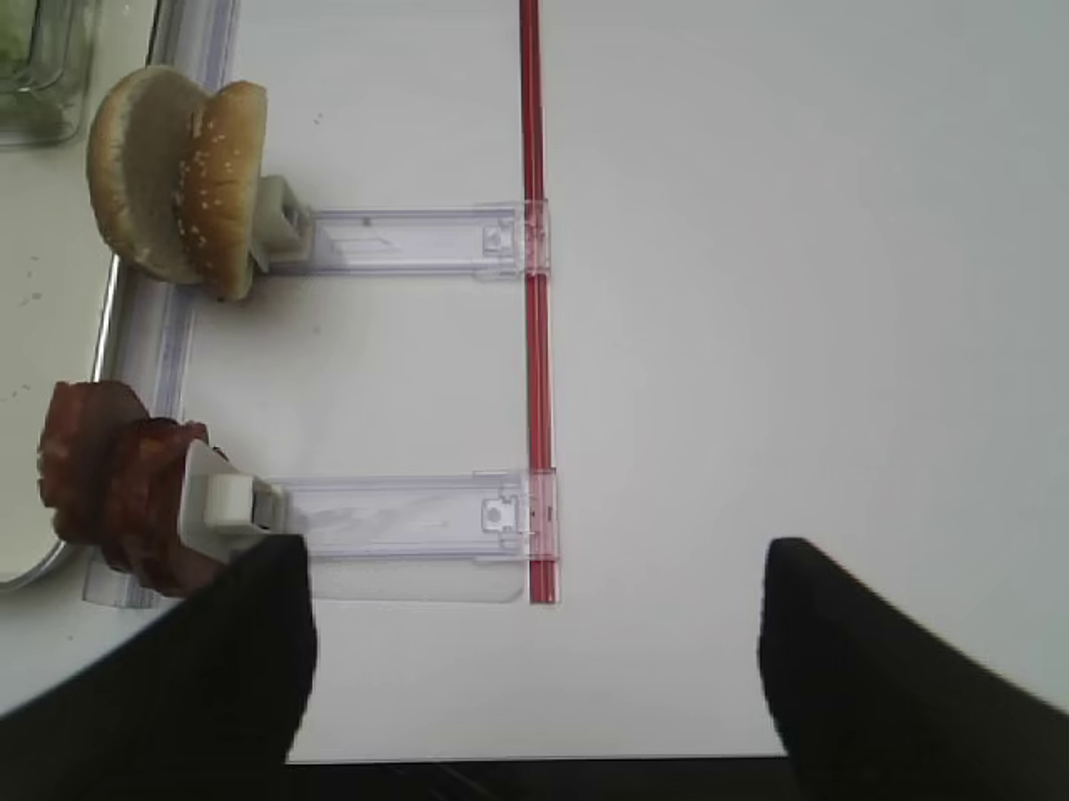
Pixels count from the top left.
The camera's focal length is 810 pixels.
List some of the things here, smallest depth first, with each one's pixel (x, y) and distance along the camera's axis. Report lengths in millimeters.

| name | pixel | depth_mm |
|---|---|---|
| sesame burger bun | [219, 169] | 307 |
| sesame burger bun | [139, 132] | 310 |
| red strip | [543, 586] | 336 |
| clear plastic container | [45, 45] | 379 |

